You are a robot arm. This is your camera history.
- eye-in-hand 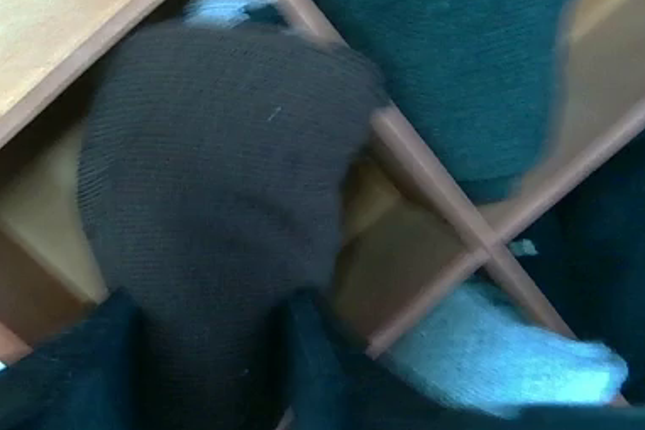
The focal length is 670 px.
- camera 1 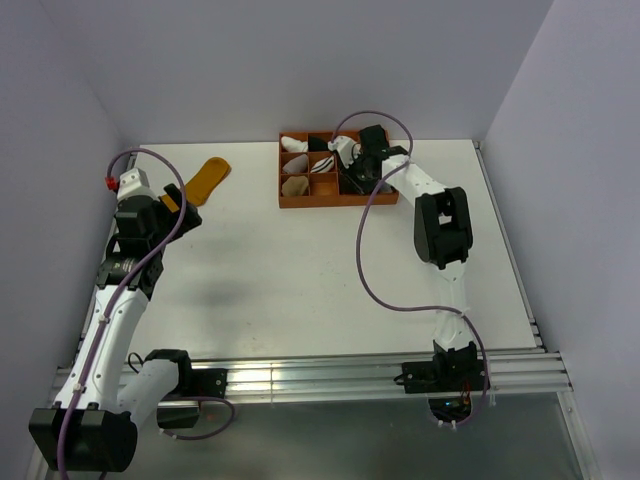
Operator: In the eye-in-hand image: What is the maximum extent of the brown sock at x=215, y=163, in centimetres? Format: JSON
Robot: {"answer_cm": 7.0}
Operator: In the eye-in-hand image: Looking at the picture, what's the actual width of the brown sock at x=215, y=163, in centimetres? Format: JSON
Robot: {"answer_cm": 4.8}
